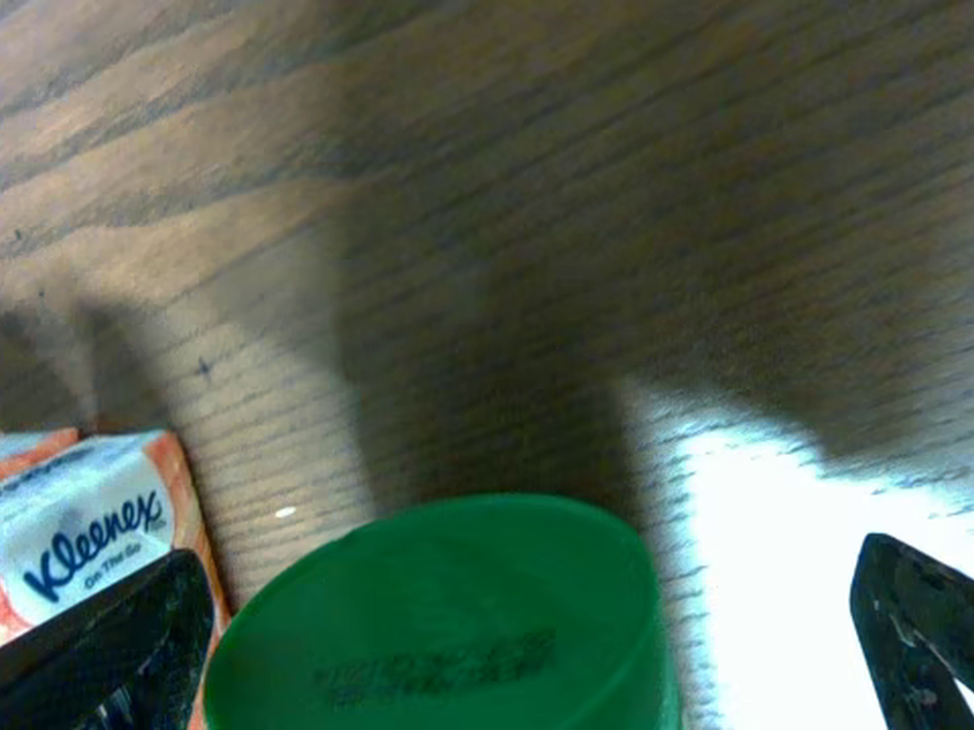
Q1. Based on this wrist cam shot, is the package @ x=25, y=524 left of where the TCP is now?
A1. yes

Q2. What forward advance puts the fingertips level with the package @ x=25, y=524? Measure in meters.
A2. Still 0.017 metres.

